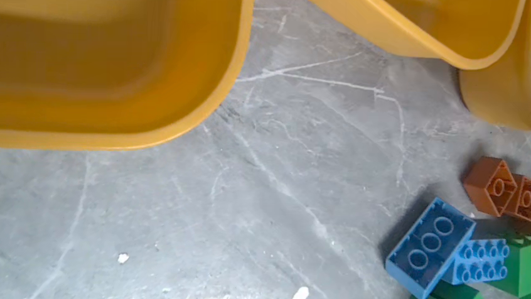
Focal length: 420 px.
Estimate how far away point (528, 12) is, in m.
0.278
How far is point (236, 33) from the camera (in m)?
0.174
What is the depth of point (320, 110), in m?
0.276
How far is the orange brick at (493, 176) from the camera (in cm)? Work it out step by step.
True size ≈ 4.3 cm
Edge pixels: (476, 208), (503, 159)
Size in pixels = √((503 - 476)² + (208 - 159)²) = 56 px
Distance from the camera = focal length · true size / size in pixels = 420 · 4.3 / 56 = 32.2 cm
